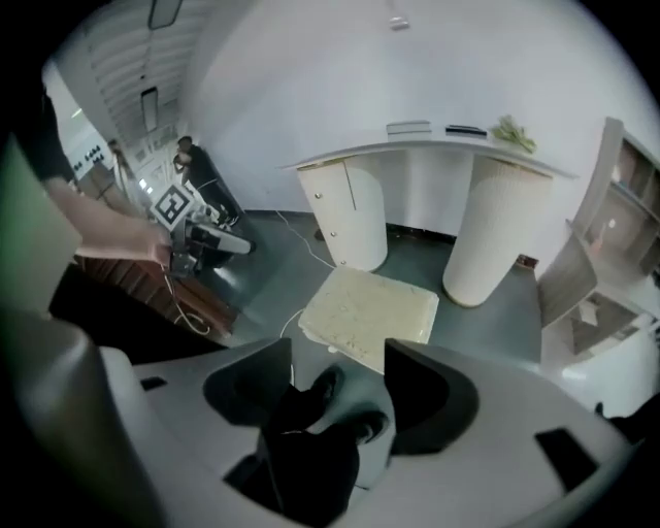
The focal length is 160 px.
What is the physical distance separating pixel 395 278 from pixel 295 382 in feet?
2.828

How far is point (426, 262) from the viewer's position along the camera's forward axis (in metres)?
0.967

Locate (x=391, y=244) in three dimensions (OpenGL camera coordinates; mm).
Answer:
(447, 136, -1155)

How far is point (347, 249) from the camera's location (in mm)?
879

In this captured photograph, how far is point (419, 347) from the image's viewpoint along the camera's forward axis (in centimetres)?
6.9

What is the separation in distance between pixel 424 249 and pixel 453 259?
357 millimetres

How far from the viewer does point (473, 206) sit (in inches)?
17.76

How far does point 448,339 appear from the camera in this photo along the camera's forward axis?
64.5 cm

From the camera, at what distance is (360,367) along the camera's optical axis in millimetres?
692

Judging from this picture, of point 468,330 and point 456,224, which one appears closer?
point 468,330

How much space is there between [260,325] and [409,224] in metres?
1.358

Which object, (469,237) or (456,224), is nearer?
(469,237)

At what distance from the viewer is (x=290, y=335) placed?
91.3cm

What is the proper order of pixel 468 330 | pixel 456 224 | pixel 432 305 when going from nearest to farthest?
pixel 432 305 < pixel 468 330 < pixel 456 224

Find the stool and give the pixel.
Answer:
[369,311]

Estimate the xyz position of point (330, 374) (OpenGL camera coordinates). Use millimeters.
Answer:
(-15, -575, -695)

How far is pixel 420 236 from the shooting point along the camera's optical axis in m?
1.121

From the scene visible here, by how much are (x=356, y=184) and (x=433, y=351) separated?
678 mm
